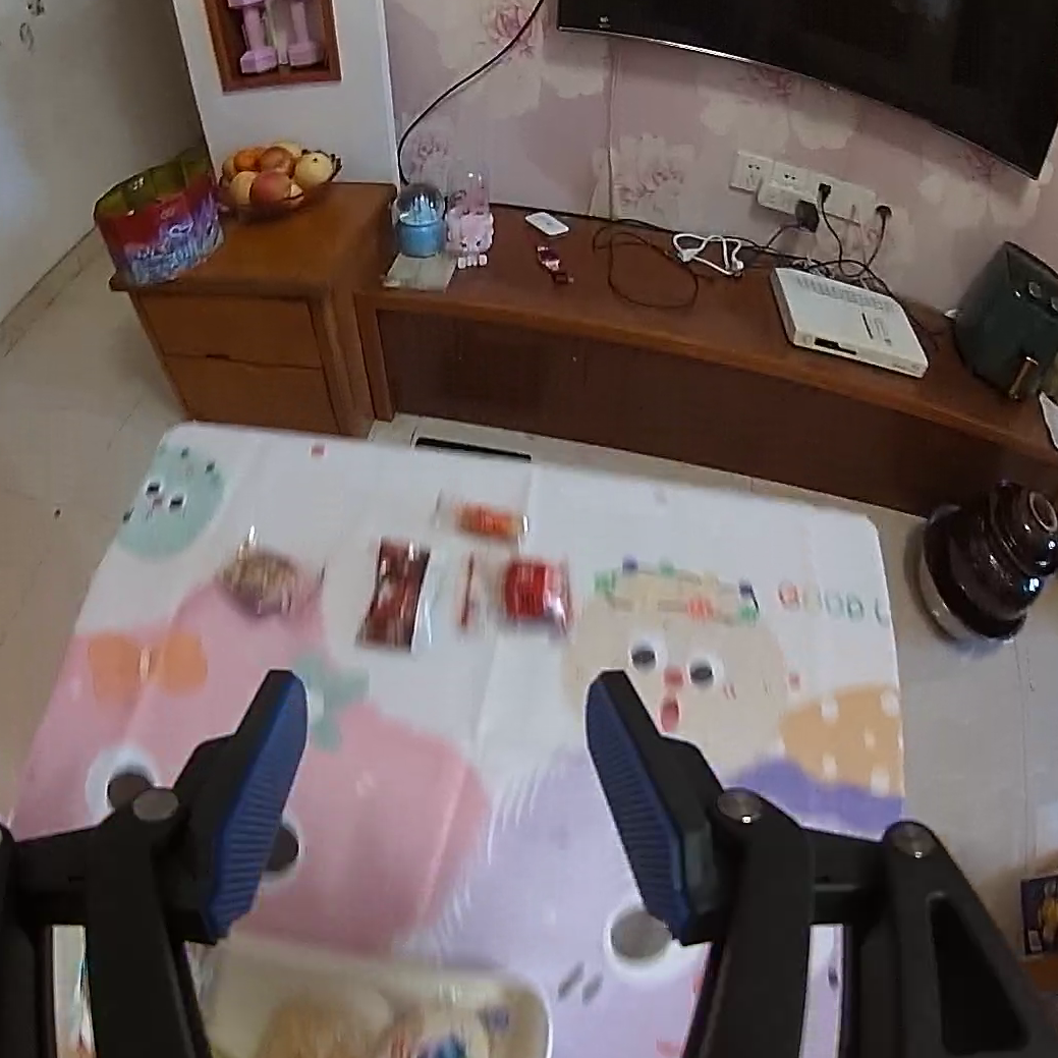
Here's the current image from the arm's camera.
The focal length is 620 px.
Q1. Of the two upright gridlines in a rule-of-thirds overlay, which one, right or left, is more distant from the wooden sideboard at (253, 336)?
A1. Right

Q2. Would the wooden sideboard at (253, 336) survive a crop that discards the left half of the image?
A2. No

